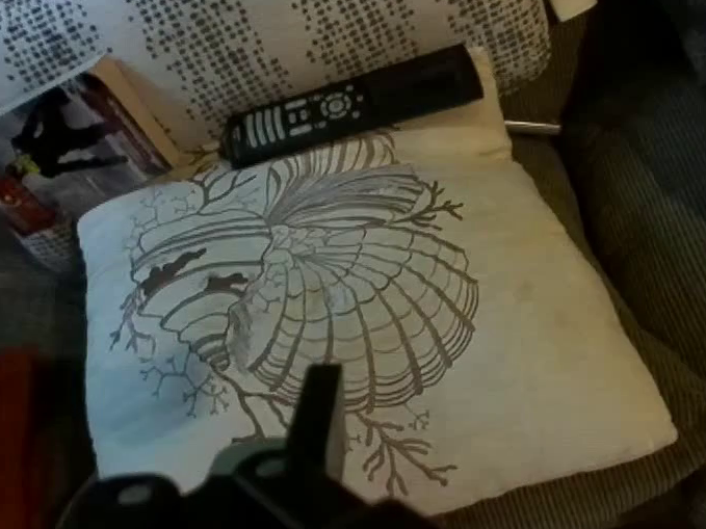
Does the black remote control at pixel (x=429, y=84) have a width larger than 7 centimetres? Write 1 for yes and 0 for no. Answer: 0
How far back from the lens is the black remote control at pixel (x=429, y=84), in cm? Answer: Somewhere near 66.1 centimetres.
